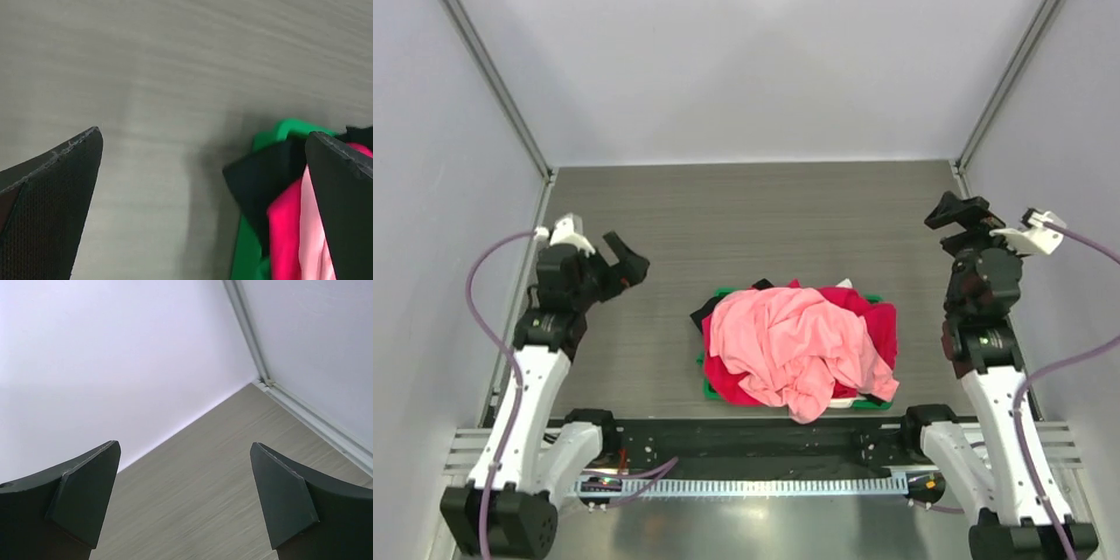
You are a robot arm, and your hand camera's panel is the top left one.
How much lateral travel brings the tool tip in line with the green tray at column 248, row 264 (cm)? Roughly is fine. right by 4 centimetres
